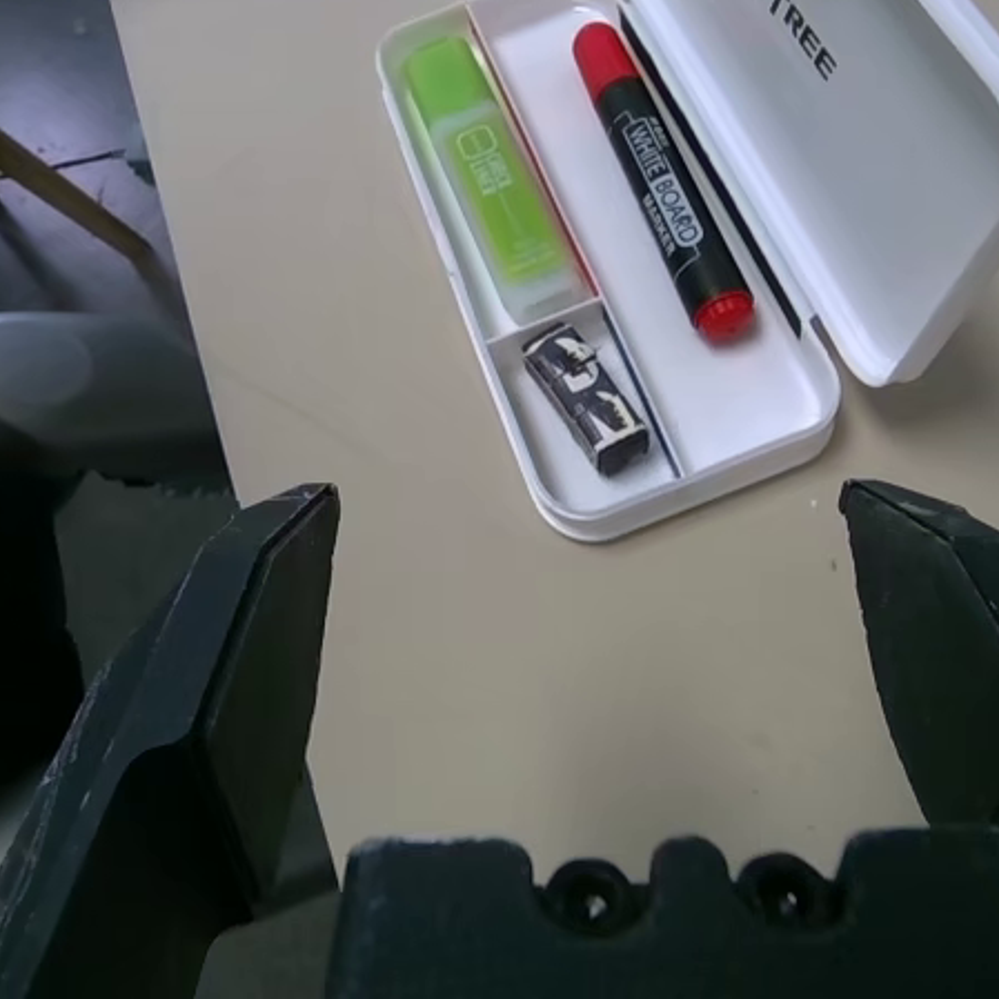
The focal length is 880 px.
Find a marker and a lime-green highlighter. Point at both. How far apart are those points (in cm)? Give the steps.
Marker: at (704, 270), depth ~ 24.3 cm
Lime-green highlighter: at (521, 241), depth ~ 26.1 cm
Offset across the image ~ 5.2 cm
Depth offset = 26.1 - 24.3 = 1.8 cm
Straight-line distance = sqrt(offset across the image**2 + depth offset**2) = sqrt(5.2**2 + 1.8**2) = 5.5 cm
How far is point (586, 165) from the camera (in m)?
0.284
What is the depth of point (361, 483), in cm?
26.1
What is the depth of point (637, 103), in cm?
27.0
